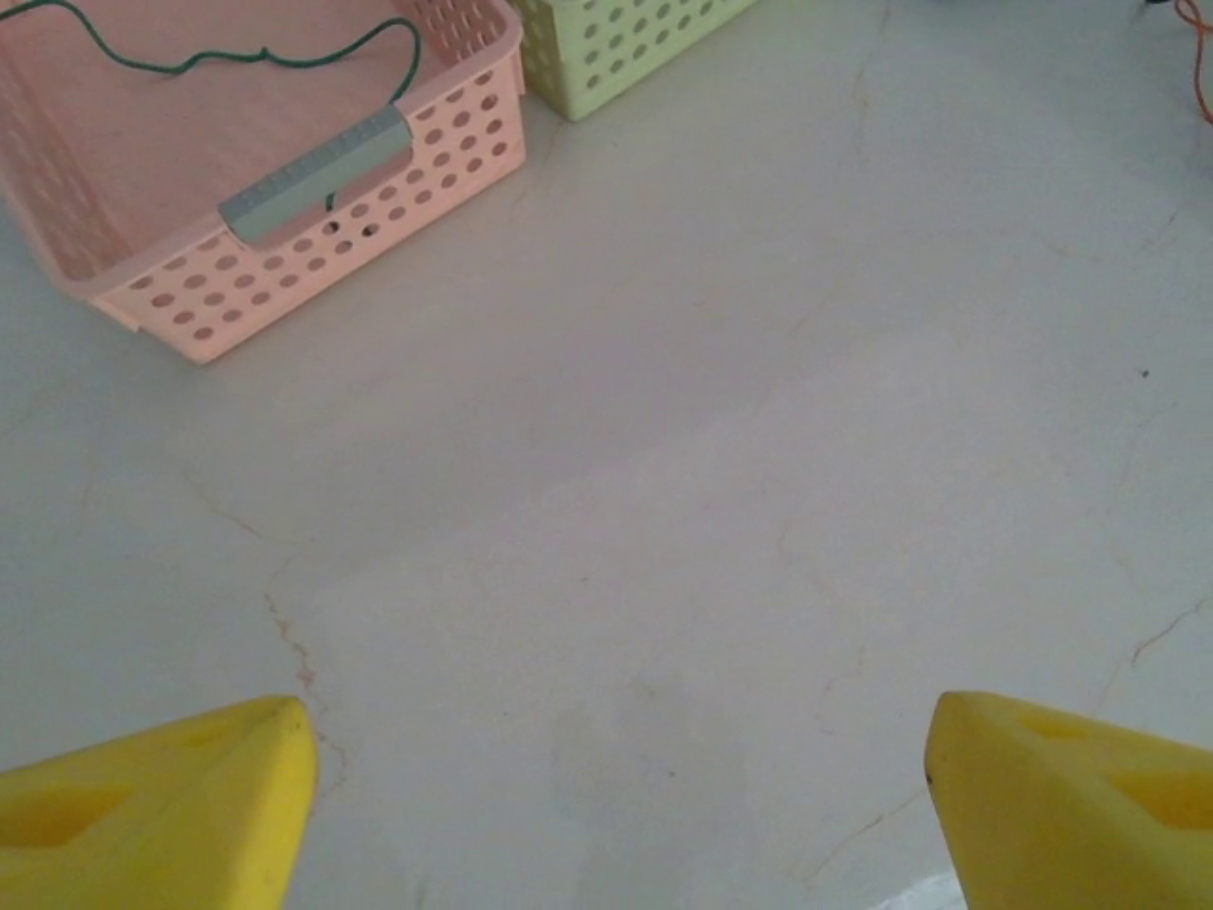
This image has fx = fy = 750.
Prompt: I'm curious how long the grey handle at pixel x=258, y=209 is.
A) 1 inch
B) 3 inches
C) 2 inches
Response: B

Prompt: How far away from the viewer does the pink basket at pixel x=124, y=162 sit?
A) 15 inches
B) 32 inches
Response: A

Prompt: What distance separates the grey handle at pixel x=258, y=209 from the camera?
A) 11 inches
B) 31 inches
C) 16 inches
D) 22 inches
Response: A

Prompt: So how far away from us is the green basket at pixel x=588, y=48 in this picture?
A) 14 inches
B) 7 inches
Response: A

